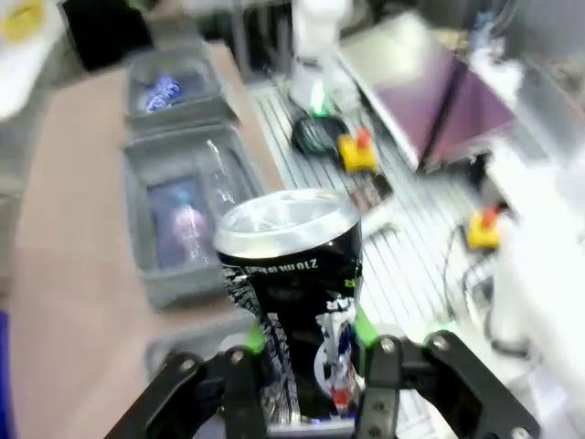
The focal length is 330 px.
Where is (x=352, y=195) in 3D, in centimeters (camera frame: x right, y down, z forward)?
(13.3, -6.5, 73.0)

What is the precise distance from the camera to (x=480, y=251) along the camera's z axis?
712 millimetres

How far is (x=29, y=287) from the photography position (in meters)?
0.476

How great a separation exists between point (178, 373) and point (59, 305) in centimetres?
53.3

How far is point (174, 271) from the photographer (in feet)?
1.321

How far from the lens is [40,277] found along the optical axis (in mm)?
489

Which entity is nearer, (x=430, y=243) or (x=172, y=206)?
(x=172, y=206)

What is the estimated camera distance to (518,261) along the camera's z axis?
0.324 m

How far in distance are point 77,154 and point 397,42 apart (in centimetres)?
104.4

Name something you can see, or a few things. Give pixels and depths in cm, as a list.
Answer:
- black can (297,293): 10.4 cm
- table (64,275): 49.8 cm

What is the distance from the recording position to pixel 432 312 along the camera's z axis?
2.125ft

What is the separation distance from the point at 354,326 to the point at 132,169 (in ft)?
1.864

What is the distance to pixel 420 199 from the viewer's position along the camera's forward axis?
2.632ft

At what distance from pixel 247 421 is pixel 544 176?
99.2 centimetres

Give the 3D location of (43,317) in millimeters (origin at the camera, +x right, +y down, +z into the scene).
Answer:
(-441, 165, 451)

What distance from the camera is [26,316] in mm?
445

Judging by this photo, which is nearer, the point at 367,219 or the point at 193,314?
the point at 193,314

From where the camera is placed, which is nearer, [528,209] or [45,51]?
[528,209]
